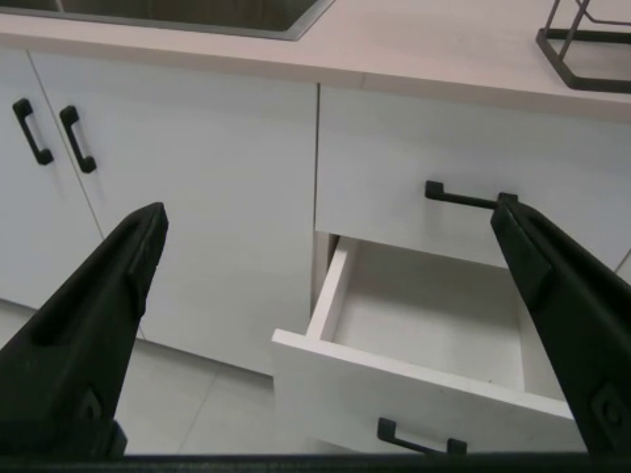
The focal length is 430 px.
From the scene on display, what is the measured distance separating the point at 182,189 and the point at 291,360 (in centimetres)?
29.6

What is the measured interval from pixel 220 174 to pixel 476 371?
466 mm

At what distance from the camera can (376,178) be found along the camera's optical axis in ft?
1.723

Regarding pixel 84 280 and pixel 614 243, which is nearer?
pixel 84 280

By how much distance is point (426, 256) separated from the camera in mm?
803

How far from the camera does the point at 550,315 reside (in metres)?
0.106

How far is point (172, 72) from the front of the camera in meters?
0.501

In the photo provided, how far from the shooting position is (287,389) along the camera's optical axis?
1.724 feet

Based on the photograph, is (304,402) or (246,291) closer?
(304,402)

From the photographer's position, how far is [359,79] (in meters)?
0.438

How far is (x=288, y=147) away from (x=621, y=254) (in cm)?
40.9

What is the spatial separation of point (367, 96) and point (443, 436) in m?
0.397

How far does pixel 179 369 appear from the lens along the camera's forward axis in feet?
3.181

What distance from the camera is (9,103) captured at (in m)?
0.602

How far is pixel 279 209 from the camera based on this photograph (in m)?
0.592

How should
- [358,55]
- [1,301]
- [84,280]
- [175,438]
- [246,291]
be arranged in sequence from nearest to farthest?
[84,280], [358,55], [246,291], [175,438], [1,301]

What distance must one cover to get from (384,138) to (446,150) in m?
0.069

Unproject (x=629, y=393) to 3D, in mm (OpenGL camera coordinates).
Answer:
(55, -28, -77)

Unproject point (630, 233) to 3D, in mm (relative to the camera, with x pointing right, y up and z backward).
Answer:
(350, 4, -491)

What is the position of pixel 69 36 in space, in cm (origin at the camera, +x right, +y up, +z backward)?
(-29.3, 23.8, -50.5)

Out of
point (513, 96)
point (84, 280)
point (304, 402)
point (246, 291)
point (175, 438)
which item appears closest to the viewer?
point (84, 280)

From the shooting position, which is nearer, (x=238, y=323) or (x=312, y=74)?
(x=312, y=74)

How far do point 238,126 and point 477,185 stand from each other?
29.1 centimetres
